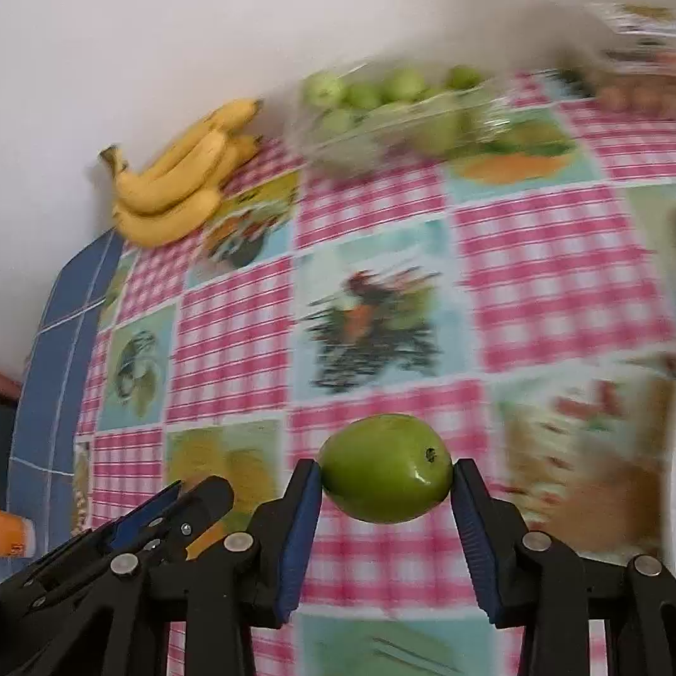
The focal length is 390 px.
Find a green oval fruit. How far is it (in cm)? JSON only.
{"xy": [385, 467], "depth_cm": 10.9}
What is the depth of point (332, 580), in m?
0.196
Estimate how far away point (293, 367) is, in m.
0.254
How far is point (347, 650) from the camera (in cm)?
17.7
